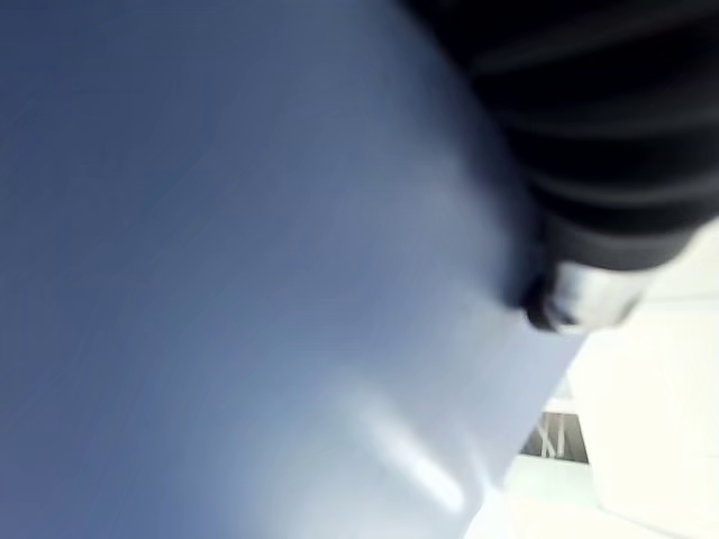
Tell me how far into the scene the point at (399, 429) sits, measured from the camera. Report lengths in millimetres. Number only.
95

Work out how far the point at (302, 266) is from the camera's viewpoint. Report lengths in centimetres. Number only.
6.3

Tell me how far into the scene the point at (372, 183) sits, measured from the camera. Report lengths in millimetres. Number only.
70

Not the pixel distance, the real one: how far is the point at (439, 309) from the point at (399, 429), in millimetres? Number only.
36

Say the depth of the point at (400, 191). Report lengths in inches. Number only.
2.9

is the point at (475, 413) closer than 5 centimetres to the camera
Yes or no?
No

